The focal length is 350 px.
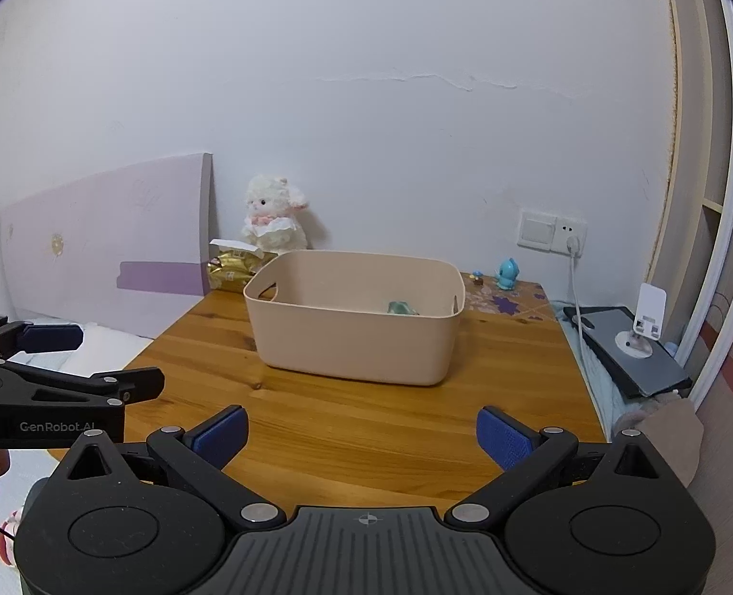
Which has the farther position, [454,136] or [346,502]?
[454,136]

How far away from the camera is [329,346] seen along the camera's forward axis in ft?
1.44

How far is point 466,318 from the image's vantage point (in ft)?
2.08

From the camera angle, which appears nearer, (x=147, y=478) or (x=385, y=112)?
(x=147, y=478)

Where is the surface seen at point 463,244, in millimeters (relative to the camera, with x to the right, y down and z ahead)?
(223, -126, 805)

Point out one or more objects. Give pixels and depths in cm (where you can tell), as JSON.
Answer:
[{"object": "beige plastic bin", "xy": [355, 321], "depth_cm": 41.1}, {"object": "white cable", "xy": [573, 244]}, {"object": "small blue figurine", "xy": [507, 274], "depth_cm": 73.3}, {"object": "wooden table", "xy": [384, 421], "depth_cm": 40.6}, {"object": "white plush lamb", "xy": [273, 214], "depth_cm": 75.1}, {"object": "white stand", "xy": [633, 345], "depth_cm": 60.3}]

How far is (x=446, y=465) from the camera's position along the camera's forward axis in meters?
0.35

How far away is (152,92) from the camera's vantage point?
0.76m

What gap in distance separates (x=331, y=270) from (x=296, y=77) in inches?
19.20

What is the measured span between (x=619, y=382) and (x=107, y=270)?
1.40 m

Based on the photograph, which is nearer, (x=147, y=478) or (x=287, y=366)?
(x=147, y=478)

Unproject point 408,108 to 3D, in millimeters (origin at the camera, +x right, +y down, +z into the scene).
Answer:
(90, -410, 697)

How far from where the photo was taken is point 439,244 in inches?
32.22

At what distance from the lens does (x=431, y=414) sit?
1.365 feet

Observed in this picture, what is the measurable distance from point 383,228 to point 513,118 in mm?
396

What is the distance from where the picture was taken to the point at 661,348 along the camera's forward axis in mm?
593

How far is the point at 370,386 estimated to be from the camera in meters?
0.47

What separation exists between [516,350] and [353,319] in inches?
11.68
